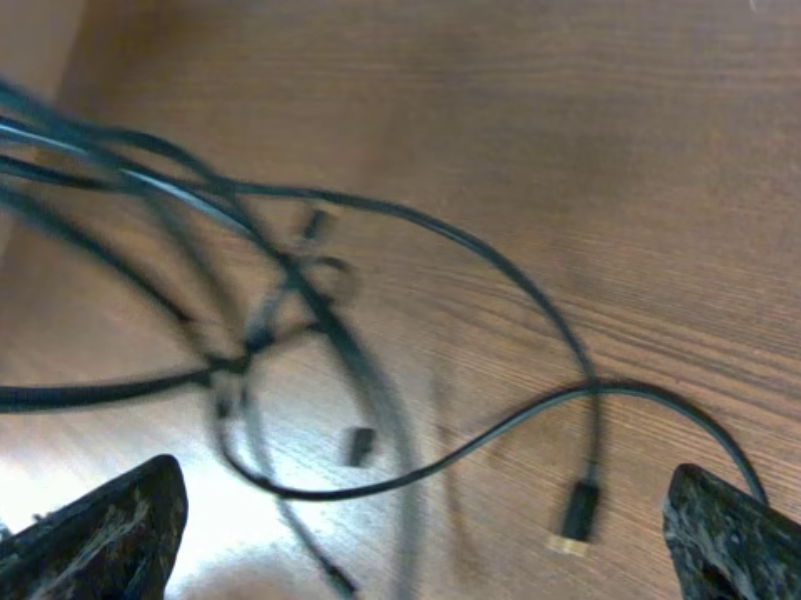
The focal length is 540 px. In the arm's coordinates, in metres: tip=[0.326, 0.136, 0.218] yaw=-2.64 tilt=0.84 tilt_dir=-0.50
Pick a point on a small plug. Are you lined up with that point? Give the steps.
Small plug: at (571, 542)
Where the gripper would land if it went straight down: (657, 457)
Gap right in the image ≈ -0.049 m
Gap up in the image ≈ -0.046 m
Image right, in the arm's axes = (cos(yaw), sin(yaw)) = (cos(-2.64), sin(-2.64)) = (-0.877, -0.481)
Image up, in the arm's axes = (-sin(yaw), cos(yaw)) = (0.481, -0.877)
Move = gap right × image right + gap up × image up = -0.049 × (-0.877, -0.481) + (-0.046) × (0.481, -0.877) = (0.021, 0.064) m
Goal = tip + move = (0.326, 0.136) + (0.021, 0.064) = (0.347, 0.200) m
Length of the move = √(0.021² + 0.064²) = 0.067 m
Lined up (within 0.02 m)? 0.067 ≥ 0.02, so no
